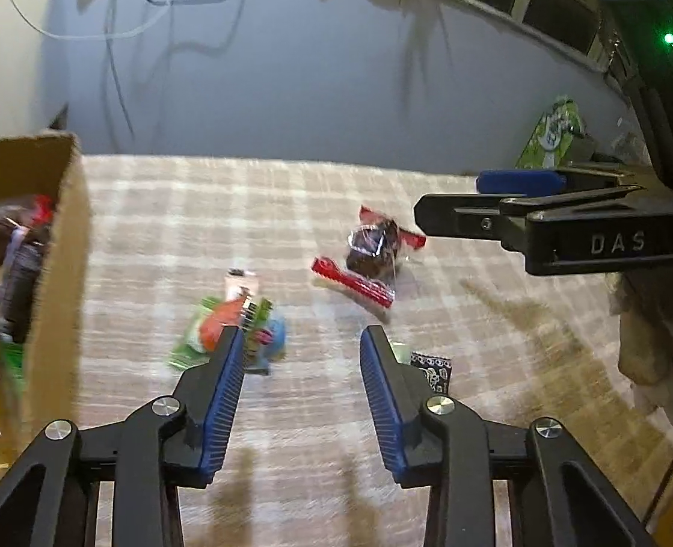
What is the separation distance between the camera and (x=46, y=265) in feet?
0.401

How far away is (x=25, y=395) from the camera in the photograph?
0.088 metres

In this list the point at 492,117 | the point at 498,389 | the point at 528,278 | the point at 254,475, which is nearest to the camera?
the point at 254,475

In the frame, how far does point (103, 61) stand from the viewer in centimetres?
50.2

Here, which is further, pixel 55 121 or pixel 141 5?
pixel 55 121

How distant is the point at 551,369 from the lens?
243 millimetres

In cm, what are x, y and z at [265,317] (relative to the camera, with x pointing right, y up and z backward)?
(-3.7, -2.4, -19.4)

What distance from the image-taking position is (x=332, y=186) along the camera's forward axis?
0.318 metres

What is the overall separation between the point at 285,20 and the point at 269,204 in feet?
1.582

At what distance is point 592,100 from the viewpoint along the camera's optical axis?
81.9cm

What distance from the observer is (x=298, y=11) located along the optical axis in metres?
0.540

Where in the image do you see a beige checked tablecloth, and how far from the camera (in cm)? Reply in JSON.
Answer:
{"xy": [311, 534], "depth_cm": 14.0}

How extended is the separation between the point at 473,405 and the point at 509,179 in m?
0.136

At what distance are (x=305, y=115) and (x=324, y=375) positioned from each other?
640mm

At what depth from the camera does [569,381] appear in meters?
0.239

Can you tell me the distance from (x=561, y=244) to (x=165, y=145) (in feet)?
2.512

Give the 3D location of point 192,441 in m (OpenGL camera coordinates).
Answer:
(-0.031, -0.038, -0.071)

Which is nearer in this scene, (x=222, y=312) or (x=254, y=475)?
(x=254, y=475)
